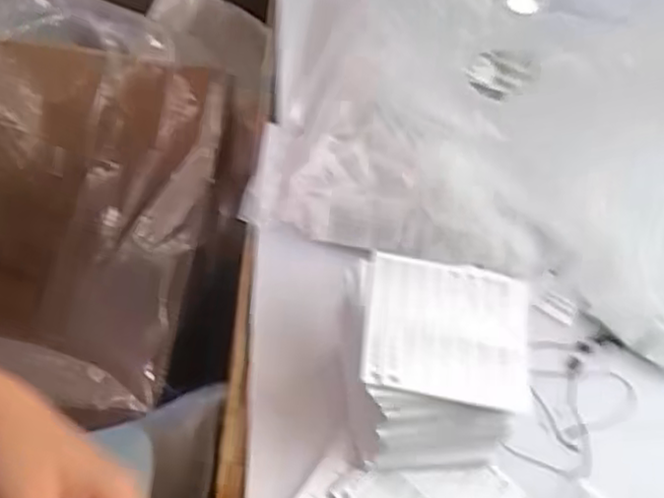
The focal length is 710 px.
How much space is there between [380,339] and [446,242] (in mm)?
158

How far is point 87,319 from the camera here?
3.058 feet

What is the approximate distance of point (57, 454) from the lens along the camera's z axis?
31.3 centimetres

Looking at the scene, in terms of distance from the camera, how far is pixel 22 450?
31.0cm

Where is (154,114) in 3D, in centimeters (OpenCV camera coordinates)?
(-24.0, -17.9, 96.5)

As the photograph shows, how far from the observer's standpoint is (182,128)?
3.157ft

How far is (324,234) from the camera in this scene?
0.587m

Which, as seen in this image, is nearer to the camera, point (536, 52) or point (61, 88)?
point (536, 52)

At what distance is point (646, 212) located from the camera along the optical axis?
1.966ft

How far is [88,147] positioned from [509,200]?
0.597 meters

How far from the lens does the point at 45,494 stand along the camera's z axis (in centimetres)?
30.2

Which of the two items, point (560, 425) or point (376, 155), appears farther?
point (376, 155)

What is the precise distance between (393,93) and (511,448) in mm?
309

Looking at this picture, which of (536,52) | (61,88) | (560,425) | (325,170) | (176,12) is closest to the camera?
(560,425)

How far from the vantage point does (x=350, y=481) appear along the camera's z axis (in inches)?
18.06

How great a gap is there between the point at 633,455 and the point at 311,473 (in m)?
0.238

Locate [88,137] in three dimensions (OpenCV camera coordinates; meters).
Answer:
(-0.324, -0.148, 0.942)

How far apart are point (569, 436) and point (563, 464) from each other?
0.024 meters

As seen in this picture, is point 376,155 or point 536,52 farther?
point 536,52

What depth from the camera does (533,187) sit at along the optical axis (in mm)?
584

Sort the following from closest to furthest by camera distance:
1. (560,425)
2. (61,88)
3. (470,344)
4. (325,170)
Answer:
(470,344) → (560,425) → (325,170) → (61,88)

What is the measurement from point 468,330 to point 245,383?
0.522 feet

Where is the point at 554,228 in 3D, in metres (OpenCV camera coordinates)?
(0.176, -0.014, 0.595)
